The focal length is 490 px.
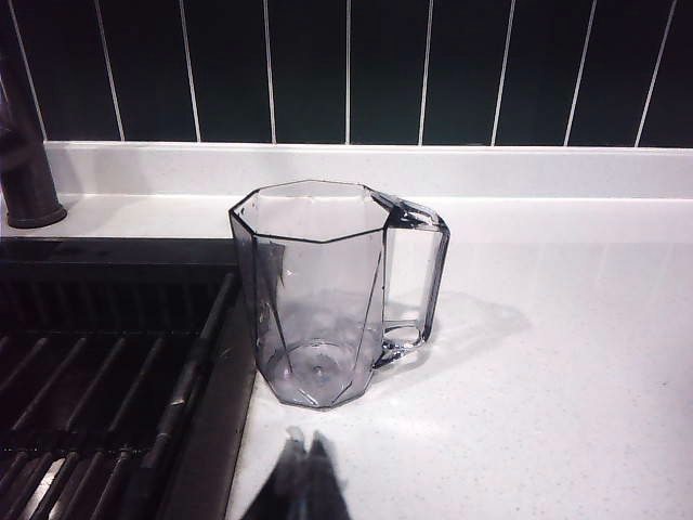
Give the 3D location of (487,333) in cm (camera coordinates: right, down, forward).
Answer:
(8.8, 4.9, 32.1)

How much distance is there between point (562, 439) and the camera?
0.24m

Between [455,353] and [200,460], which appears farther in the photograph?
[455,353]

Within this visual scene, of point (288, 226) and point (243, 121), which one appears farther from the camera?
point (243, 121)

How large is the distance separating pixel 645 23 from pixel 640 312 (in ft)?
1.01

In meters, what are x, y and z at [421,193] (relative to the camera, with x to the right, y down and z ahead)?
(0.075, -0.071, 0.535)

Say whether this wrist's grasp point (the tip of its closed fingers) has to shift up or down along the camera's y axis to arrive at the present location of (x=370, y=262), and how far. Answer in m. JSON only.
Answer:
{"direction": "up", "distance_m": 0.035}

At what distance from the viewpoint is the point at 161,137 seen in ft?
1.68

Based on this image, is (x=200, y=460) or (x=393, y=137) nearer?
(x=200, y=460)

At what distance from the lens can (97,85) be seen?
0.49 metres

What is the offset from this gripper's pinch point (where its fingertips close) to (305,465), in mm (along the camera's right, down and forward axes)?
(-13, 58, 133)

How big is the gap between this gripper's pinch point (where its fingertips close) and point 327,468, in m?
0.14

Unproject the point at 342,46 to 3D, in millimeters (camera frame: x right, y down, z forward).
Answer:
(-10, -206, 479)

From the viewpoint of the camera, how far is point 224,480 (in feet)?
0.71

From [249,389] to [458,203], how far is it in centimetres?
34.1

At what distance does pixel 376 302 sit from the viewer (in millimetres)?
241

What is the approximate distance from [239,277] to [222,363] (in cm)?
10.9

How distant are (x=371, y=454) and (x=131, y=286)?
256 millimetres

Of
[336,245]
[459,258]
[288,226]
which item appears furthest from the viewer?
[459,258]

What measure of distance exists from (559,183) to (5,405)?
20.94 inches

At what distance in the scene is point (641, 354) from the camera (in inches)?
11.93

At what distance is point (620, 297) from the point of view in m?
0.36

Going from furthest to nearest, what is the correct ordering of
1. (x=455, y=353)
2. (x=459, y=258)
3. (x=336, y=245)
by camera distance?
(x=459, y=258) > (x=455, y=353) > (x=336, y=245)

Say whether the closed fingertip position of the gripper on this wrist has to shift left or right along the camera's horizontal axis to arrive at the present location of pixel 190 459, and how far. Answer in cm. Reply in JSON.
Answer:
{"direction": "left", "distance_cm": 6.6}

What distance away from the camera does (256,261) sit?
0.733 ft

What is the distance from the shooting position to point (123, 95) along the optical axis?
493 millimetres

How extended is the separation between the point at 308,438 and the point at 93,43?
1.418 ft
